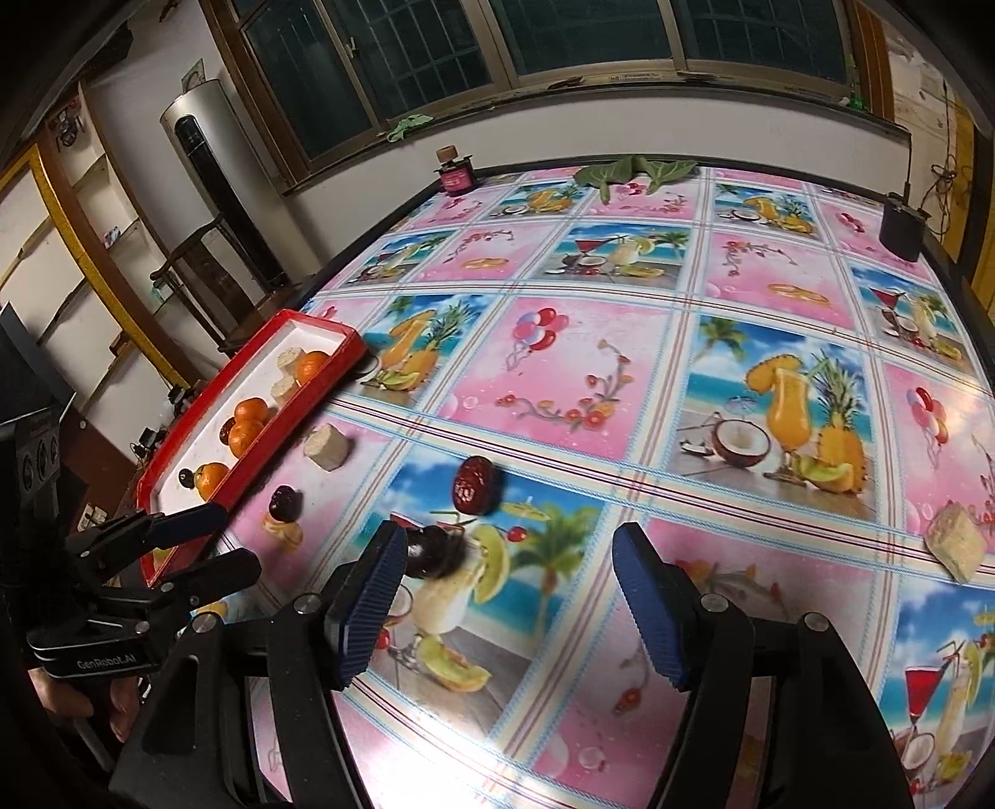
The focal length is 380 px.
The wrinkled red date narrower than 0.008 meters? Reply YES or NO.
NO
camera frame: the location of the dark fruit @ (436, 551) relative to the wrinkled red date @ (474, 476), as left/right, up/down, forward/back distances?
0.017 meters to the left; 0.034 meters down; 0.019 meters back
